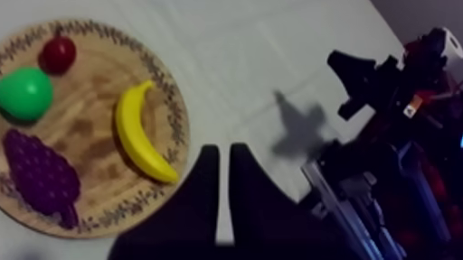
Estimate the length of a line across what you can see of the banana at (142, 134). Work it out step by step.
Physical size: about 13.4 cm
Endpoints: (129, 87), (155, 179)
Apparent size = sqrt((155 - 129)^2 + (179 - 87)^2) = 96 px
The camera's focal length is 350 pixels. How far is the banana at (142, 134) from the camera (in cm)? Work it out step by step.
Depth = focal length * physical size / apparent size = 350 * 13.4 / 96 = 48.9 cm
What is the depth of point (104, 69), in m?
0.512
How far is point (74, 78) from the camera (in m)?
0.482
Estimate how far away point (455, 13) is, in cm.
135.2
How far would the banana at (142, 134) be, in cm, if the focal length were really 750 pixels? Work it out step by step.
Depth = focal length * physical size / apparent size = 750 * 13.4 / 96 = 104.7 cm
